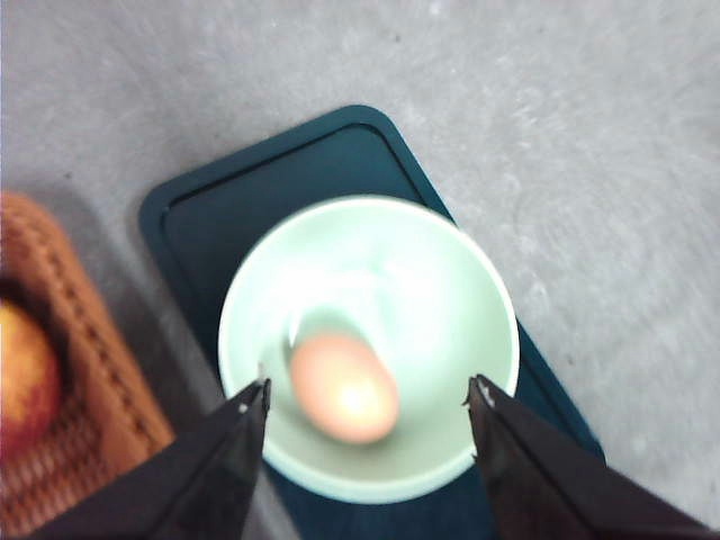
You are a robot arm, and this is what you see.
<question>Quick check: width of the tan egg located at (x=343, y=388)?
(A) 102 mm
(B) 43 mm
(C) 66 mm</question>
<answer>C</answer>
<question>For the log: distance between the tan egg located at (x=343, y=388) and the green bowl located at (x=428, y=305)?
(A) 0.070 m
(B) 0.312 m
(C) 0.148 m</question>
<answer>A</answer>
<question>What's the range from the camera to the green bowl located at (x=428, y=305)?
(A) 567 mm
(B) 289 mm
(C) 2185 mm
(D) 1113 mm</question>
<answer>B</answer>
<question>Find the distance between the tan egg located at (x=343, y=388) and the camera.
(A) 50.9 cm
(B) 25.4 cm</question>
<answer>B</answer>
